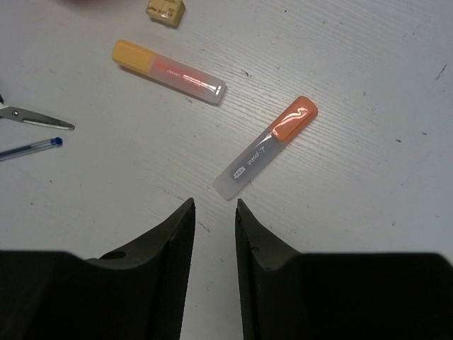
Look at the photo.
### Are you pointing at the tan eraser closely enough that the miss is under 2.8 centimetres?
No.

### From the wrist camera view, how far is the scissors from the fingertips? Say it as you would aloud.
Twenty-nine centimetres.

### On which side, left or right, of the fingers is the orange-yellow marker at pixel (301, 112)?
Right.

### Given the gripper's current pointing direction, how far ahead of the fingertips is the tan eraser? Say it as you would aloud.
Twenty-one centimetres.

